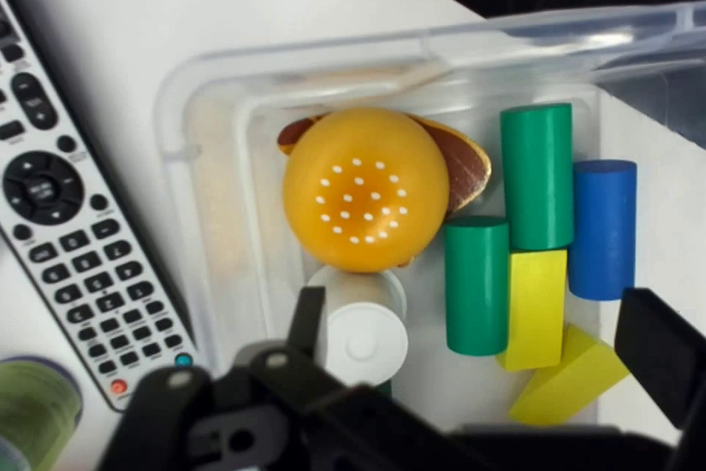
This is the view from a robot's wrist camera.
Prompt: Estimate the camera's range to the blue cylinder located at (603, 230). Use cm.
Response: 23.8 centimetres

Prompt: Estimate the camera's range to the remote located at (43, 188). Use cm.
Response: 20.8 centimetres

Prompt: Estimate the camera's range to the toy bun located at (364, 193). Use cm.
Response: 21.0 centimetres

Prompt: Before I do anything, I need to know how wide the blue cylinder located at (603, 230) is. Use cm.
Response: 2.6 centimetres

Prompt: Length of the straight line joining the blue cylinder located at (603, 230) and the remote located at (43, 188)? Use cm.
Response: 23.0 centimetres

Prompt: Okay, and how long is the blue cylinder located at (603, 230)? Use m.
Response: 0.064 metres

